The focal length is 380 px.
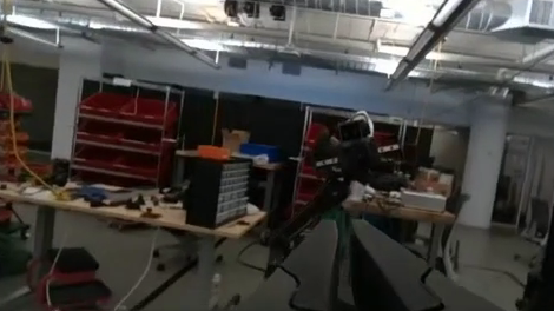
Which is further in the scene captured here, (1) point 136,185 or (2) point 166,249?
(1) point 136,185

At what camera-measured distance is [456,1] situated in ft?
7.934

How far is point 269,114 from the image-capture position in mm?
4962

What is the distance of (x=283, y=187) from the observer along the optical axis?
4.582 meters

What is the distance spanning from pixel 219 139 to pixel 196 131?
31.4 cm

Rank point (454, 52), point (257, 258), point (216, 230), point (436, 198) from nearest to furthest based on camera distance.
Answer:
point (216, 230) < point (436, 198) < point (257, 258) < point (454, 52)

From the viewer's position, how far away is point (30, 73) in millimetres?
5195

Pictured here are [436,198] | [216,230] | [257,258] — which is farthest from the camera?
[257,258]

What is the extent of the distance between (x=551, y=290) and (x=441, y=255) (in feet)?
7.420

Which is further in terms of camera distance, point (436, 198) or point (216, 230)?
point (436, 198)

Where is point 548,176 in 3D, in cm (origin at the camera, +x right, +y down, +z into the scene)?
(374.5, 27.9, 487.8)

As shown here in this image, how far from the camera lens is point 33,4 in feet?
15.770

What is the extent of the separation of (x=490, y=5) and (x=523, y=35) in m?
0.522

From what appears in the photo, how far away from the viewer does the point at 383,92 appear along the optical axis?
16.869 feet

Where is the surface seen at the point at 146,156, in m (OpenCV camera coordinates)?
(-1.589, 0.014, 4.881)

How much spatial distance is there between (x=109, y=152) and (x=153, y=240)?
1411 mm

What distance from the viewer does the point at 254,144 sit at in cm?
461.7

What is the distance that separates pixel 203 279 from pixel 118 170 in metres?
2.718

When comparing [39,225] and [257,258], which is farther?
[257,258]

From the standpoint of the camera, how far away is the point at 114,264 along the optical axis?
349.6 cm

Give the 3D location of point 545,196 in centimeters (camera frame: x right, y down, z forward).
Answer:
(369.0, 55.5, 486.4)

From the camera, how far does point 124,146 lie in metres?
4.900

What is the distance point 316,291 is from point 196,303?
124.66 inches
